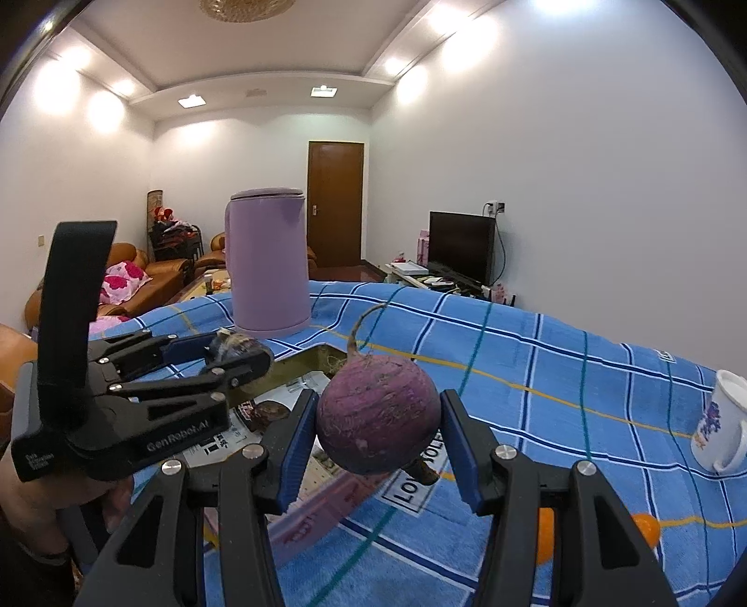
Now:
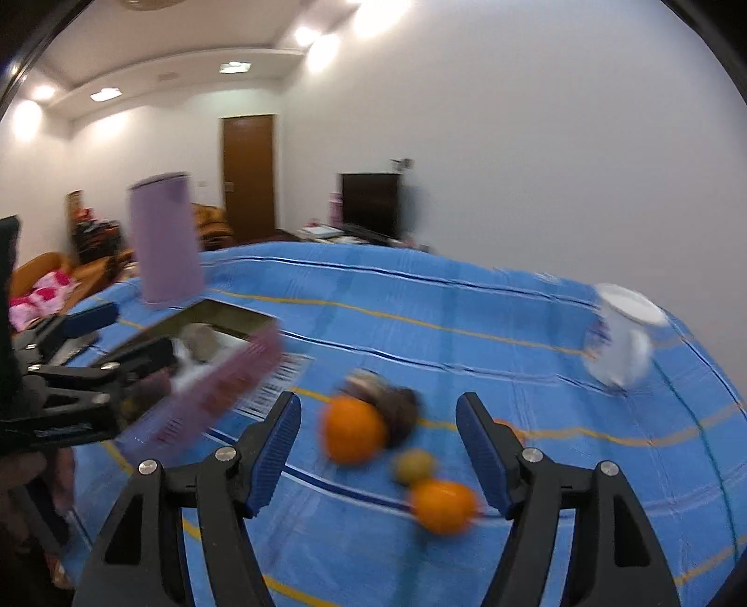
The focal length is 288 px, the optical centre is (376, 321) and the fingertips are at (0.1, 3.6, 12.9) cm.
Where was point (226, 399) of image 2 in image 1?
[372, 487]
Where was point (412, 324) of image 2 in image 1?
[547, 399]
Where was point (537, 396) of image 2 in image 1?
[660, 484]
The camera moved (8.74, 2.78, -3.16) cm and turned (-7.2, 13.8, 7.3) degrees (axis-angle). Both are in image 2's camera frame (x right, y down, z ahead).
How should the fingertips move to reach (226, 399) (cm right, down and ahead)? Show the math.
In image 1: (372, 487)
Lens distortion: too large to triangulate
Depth ≈ 21.4 cm
Right of the camera ≈ -12.8 cm
Down from the camera ≈ 6.7 cm
From the fingertips = (right, down, depth) - fingertips = (-12.8, 6.7, 21.4) - (0.1, 3.6, 12.9) = (-12.9, 3.1, 8.5) cm
If I closed now, would that point be between the fingertips? no
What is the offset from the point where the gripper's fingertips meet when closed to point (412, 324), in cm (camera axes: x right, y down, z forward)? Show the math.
In image 1: (547, 399)
Lens distortion: too large to triangulate
Depth ≈ 35.5 cm
Right of the camera = (x - centre x) * depth / focal length = (412 - 376) * 35.5 / 288 = 4.4 cm
Down from the camera = (y - centre y) * depth / focal length = (324 - 321) * 35.5 / 288 = 0.4 cm
From the fingertips = (right, down, depth) - fingertips = (4.4, 0.4, 35.5) - (0.1, 3.6, 12.9) = (4.3, -3.2, 22.6) cm
If I closed now, would that point be between the fingertips? no
